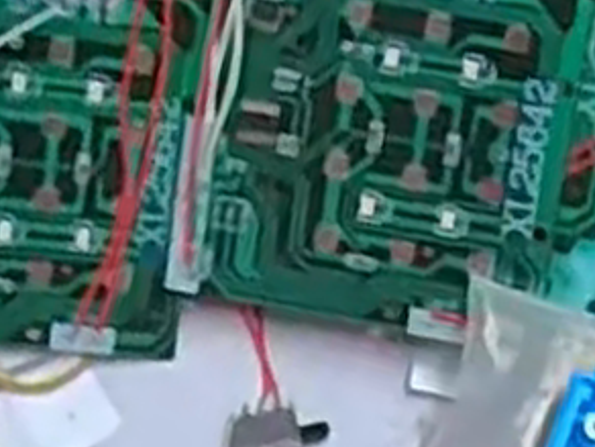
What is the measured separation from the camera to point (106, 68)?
29.2 centimetres

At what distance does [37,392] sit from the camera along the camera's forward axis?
302mm

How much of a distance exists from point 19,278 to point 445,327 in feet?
0.275

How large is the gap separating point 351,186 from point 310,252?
0.015 metres

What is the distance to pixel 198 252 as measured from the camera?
295 mm

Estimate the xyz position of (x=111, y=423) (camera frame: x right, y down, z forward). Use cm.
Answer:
(-3.7, 4.0, 30.0)

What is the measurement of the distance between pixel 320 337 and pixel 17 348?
6.1 centimetres

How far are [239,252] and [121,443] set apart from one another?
45 millimetres

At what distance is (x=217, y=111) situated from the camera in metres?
0.289

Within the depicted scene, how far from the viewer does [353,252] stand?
289 mm

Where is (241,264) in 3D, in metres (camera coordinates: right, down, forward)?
(-0.011, 0.008, 0.294)

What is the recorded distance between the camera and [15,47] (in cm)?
28.7

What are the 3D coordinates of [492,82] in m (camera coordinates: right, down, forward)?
(0.037, -0.027, 0.280)

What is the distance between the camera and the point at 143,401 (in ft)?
0.986

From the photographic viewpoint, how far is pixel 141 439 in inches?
11.72

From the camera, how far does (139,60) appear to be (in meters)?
0.290
